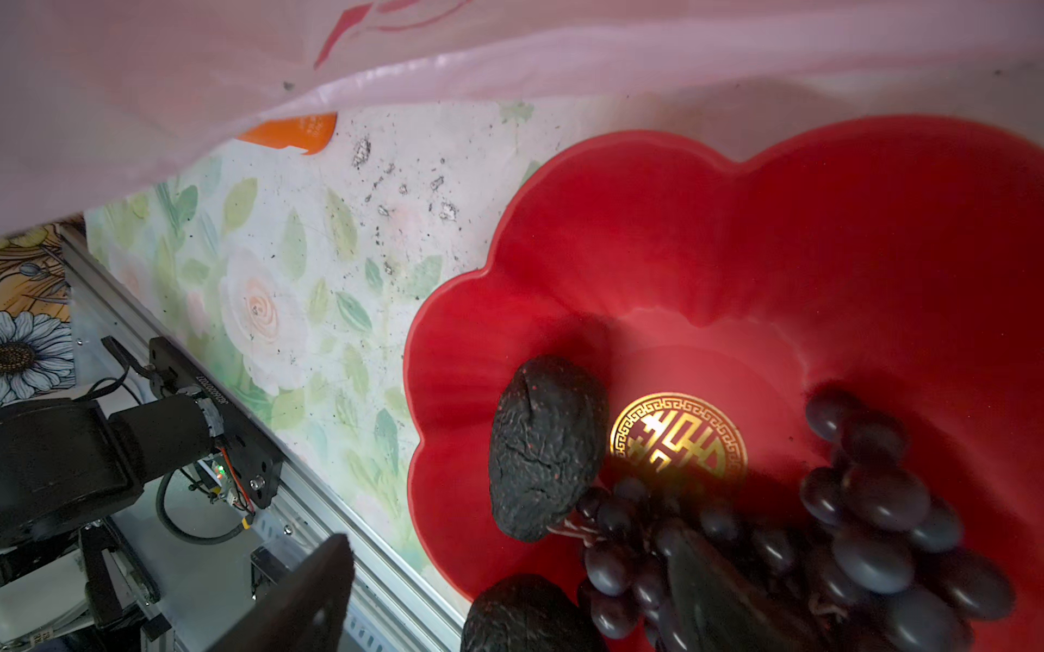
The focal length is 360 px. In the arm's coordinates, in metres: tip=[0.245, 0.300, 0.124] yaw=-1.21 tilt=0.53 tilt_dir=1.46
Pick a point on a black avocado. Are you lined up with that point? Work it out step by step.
Black avocado: at (548, 436)
Going straight down, the gripper lands at: (575, 447)
Gap right in the picture: about -0.010 m
Gap up in the picture: about 0.004 m
Picture right, in the arm's axes = (cos(yaw), sin(yaw)) = (cos(-1.21), sin(-1.21)) = (0.353, -0.936)
Picture up, in the arm's axes = (-sin(yaw), cos(yaw)) = (0.936, 0.353)
Move = gap right * picture right + gap up * picture up = -0.010 * (0.353, -0.936) + 0.004 * (0.936, 0.353) = (0.000, 0.011) m
Goal = tip + move = (0.245, 0.300) + (0.000, 0.011) = (0.245, 0.311) m
Distance to move = sqrt(0.000^2 + 0.011^2) = 0.011 m
Lined up (within 0.02 m)? 0.011 < 0.02, so yes
